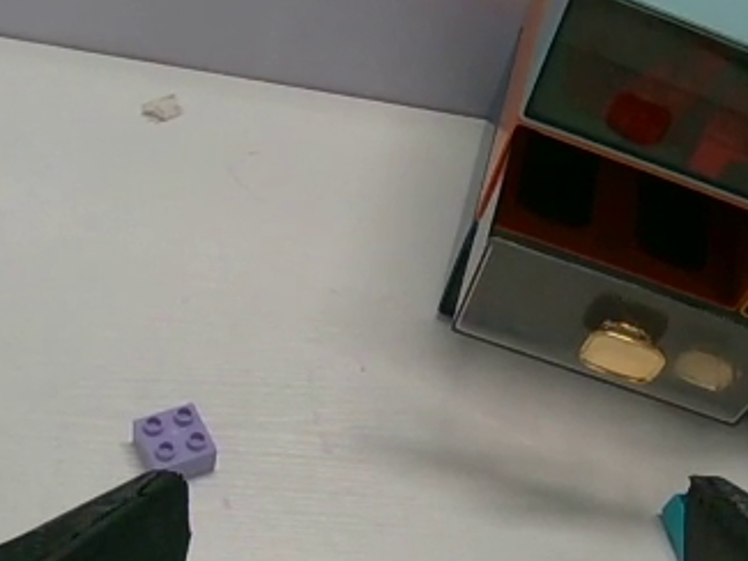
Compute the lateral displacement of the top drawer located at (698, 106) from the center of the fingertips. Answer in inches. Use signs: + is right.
+4.6
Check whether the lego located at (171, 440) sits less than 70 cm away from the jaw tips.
Yes
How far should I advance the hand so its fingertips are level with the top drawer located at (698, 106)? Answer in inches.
11.8
